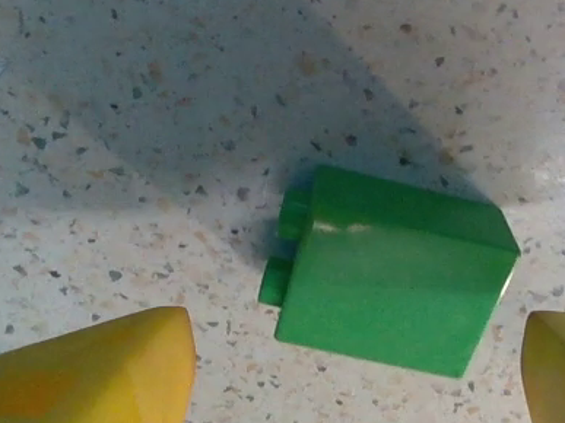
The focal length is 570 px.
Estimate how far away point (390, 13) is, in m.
0.10
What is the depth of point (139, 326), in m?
0.08
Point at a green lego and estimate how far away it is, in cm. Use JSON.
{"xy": [393, 272], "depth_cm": 10.2}
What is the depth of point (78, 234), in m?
0.12
